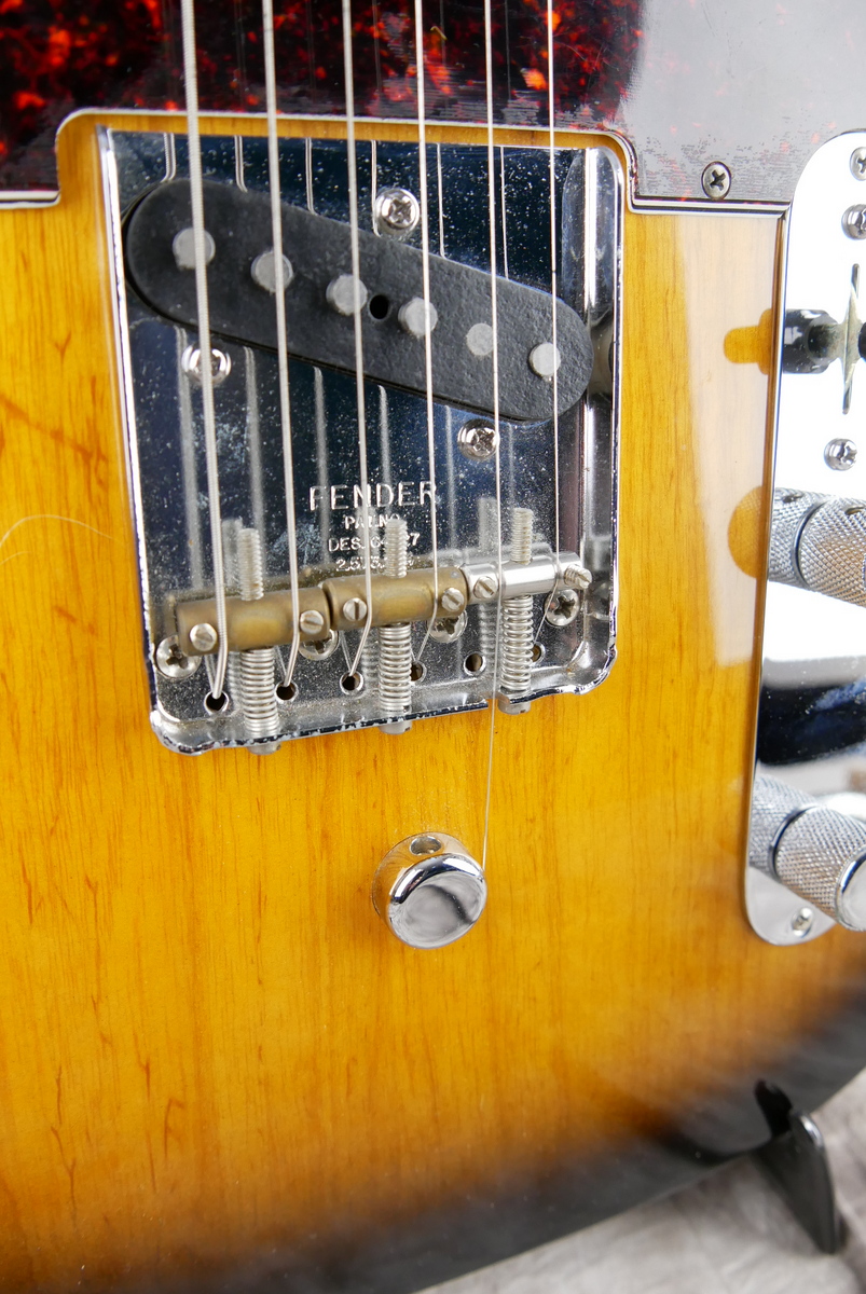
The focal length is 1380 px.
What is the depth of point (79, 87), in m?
0.18
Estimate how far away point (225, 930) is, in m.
0.22
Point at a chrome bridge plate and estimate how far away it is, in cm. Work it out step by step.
Position in the image: (393, 448)
Endpoints: (315, 732), (434, 148)
Size in pixels = √((434 − 315)² + (732 − 148)²) = 596 px
Real size ≈ 8.9 cm
Depth = focal length × real size ÷ size in pixels = 1380 × 8.9 ÷ 596 = 20.6 cm
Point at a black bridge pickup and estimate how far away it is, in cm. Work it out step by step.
Position in the image: (382, 304)
Endpoints: (129, 231), (588, 374)
Size in pixels = √((588 − 129)² + (374 − 231)²) = 481 px
Real size ≈ 6.8 cm
Depth = focal length × real size ÷ size in pixels = 1380 × 6.8 ÷ 481 = 19.5 cm
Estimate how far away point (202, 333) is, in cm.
18.6
